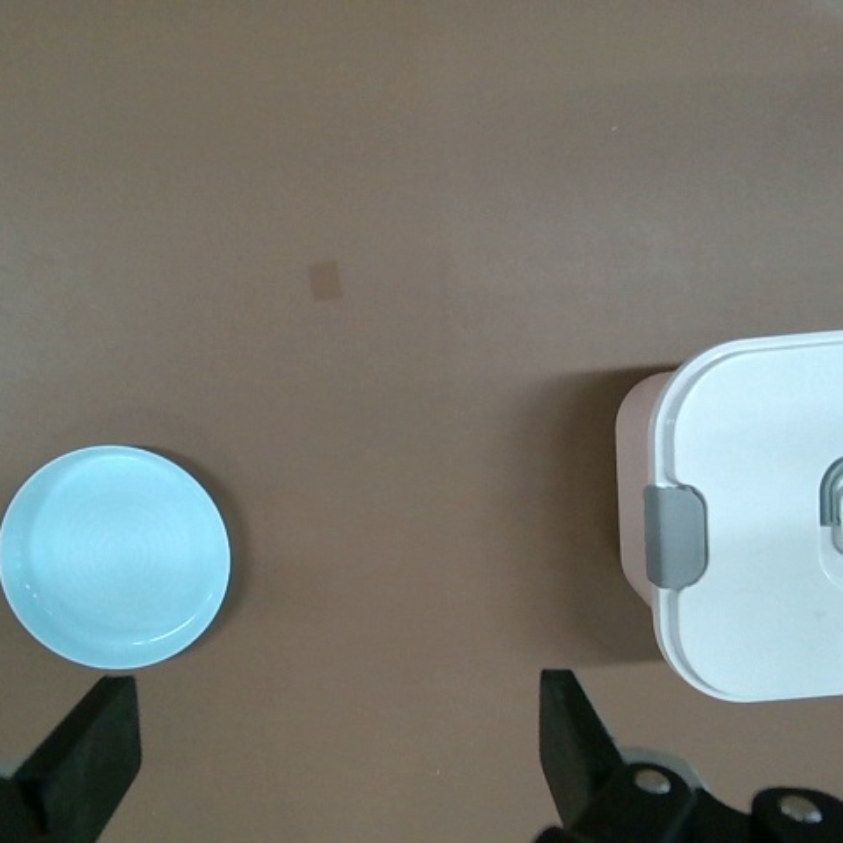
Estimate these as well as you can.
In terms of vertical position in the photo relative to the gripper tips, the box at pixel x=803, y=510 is further up.
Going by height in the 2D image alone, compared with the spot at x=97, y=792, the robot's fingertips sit higher.
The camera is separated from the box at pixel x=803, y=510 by 42.2 cm.
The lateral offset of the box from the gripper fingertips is 27.1 cm right.
